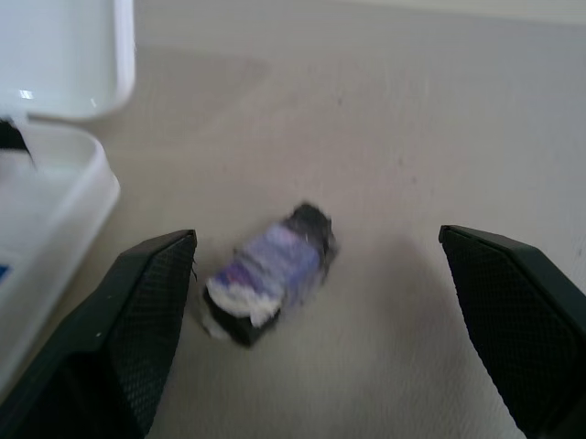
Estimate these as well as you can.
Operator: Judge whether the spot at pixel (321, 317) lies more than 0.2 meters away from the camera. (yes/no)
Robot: no
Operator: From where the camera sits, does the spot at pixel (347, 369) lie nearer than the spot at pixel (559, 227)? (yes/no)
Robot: yes
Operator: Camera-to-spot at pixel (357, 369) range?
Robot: approximately 0.089 meters
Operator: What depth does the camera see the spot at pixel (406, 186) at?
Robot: approximately 0.136 meters
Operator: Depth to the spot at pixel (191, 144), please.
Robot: approximately 0.146 meters
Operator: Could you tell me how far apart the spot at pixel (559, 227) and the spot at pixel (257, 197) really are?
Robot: approximately 0.108 meters
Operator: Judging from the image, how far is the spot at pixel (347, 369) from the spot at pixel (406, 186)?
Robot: approximately 0.075 meters
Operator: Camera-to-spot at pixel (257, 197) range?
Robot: approximately 0.127 meters
